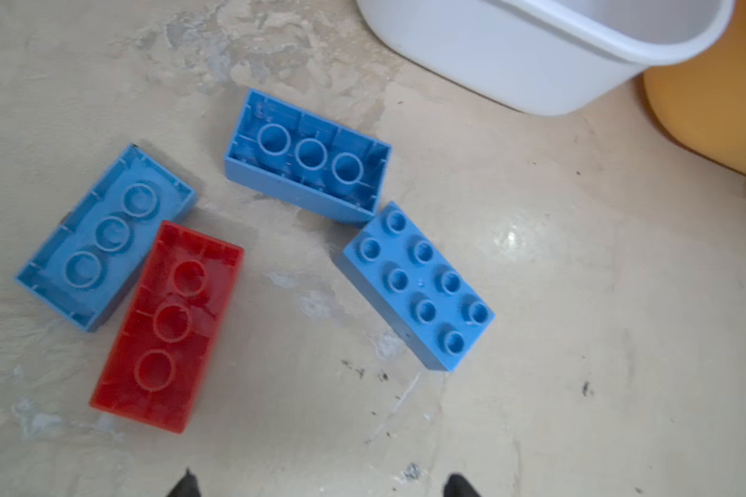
Q1. Work out how the tool tip must move in its own frame to touch the red lego @ (168,327). Report lengths in centimeters. Reply in plain English.
A1. 5.4 cm to the left, 0.2 cm up and 6.1 cm forward from the fingertips.

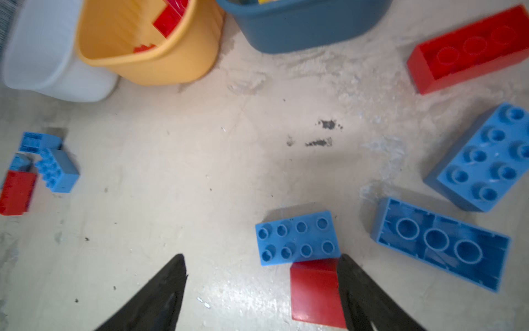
Q2. Work out how the tool tip must move in its own frame to touch the red brick @ (315,292). Report lengths in centimeters. Reply in plain English.
A2. 3.8 cm to the right, 4.4 cm down and 1.4 cm forward from the fingertips.

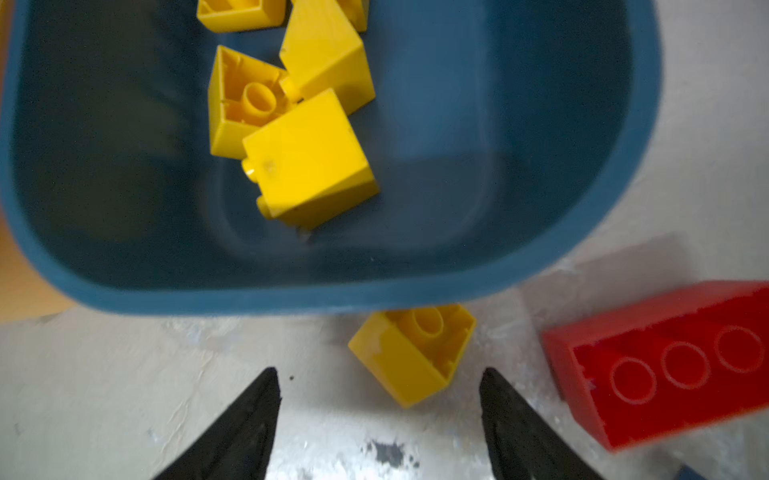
Q3. Work out how the tool tip must move in its own frame to touch the teal tub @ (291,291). Report lengths in centimeters. Reply in plain English.
A3. 1.8 cm to the left, 5.2 cm up and 1.5 cm back from the fingertips.

